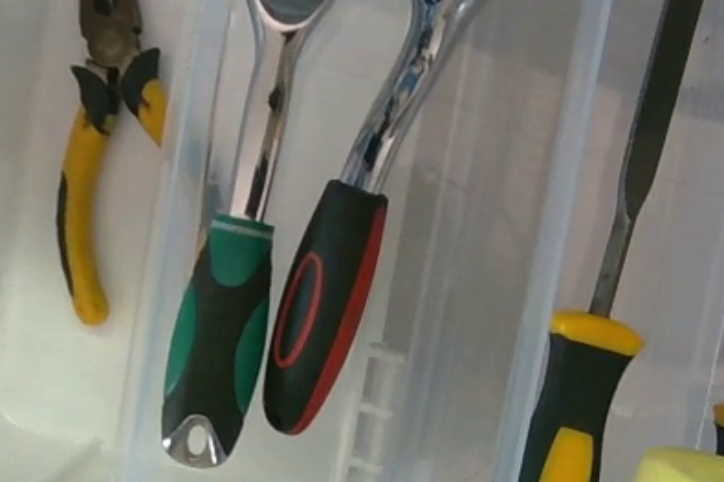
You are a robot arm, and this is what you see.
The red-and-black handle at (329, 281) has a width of 20mm.
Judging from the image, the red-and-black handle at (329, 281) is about 65mm long.
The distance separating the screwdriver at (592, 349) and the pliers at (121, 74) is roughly 190mm.
